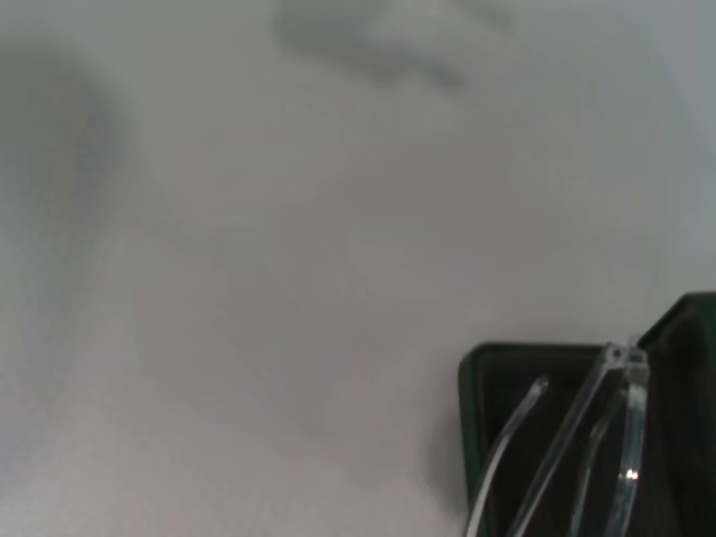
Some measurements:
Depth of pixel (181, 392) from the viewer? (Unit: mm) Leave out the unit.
248
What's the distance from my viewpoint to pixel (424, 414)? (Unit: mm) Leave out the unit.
262
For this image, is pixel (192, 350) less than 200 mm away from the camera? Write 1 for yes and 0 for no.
0
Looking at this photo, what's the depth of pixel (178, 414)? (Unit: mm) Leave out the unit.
245
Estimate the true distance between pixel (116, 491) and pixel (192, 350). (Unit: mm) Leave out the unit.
54
